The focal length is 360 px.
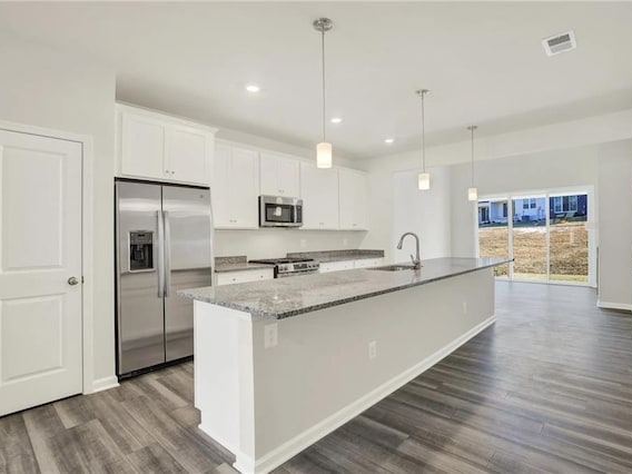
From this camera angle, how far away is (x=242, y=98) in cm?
383

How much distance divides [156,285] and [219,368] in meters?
1.60

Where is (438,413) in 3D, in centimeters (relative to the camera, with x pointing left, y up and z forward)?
(-85, -122, 250)

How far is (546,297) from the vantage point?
6.79m

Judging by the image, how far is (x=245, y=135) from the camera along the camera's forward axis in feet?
17.0

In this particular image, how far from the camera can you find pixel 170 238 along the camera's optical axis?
11.6 feet

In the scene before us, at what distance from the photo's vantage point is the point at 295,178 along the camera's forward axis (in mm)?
5435

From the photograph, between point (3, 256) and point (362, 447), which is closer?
point (362, 447)

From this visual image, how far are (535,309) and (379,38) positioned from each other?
199 inches

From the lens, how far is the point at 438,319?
360cm

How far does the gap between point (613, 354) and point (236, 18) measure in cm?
456

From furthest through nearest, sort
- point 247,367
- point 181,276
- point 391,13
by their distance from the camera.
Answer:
1. point 181,276
2. point 391,13
3. point 247,367

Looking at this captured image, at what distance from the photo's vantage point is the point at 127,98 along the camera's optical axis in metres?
3.83

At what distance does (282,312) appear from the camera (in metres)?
1.67

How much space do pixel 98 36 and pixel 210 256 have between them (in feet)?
6.94

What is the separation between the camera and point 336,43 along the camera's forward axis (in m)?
2.76

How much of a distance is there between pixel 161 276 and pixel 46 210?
42.4 inches

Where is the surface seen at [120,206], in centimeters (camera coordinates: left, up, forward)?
(172, 27, 320)

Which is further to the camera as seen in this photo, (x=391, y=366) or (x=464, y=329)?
(x=464, y=329)

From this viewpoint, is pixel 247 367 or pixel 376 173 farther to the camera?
pixel 376 173

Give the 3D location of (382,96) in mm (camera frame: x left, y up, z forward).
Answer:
(-698, 1485, 3810)

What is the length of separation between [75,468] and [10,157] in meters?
2.14

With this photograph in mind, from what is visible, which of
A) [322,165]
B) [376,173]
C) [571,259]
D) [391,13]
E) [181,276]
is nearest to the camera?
[391,13]
